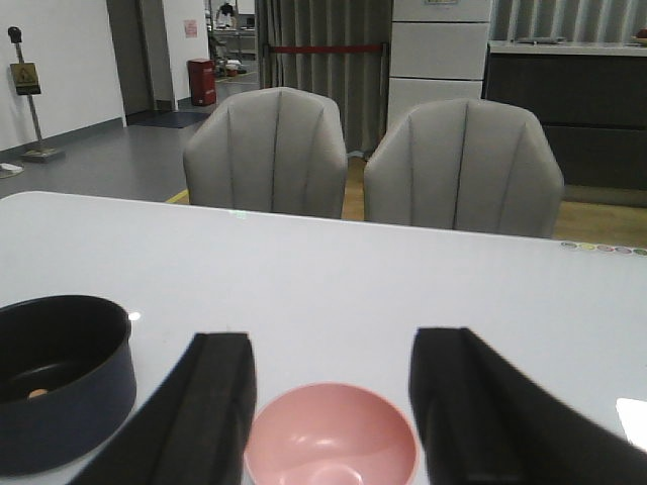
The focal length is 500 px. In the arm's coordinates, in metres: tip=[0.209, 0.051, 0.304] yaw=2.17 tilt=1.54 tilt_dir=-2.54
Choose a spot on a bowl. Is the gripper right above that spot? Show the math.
Bowl: pixel (68, 389)
Spot straight below the gripper: below the picture
Error right in the picture: about -0.216 m
Error up in the picture: about 0.228 m
Picture right, in the arm's axes = (cos(yaw), sin(yaw)) = (cos(2.17), sin(2.17)) = (-0.564, 0.826)
Picture up, in the arm's axes = (-sin(yaw), cos(yaw)) = (-0.826, -0.564)
Move = error right * picture right + error up * picture up = -0.216 * (-0.564, 0.826) + 0.228 * (-0.826, -0.564) = (-0.067, -0.307) m
New position = tip + move = (0.209, 0.051) + (-0.067, -0.307) = (0.142, -0.256) m
Distance to move = sqrt((-0.067)^2 + (-0.307)^2) = 0.314 m
Lined up (within 0.02 m)? 0.314 >= 0.02, so no
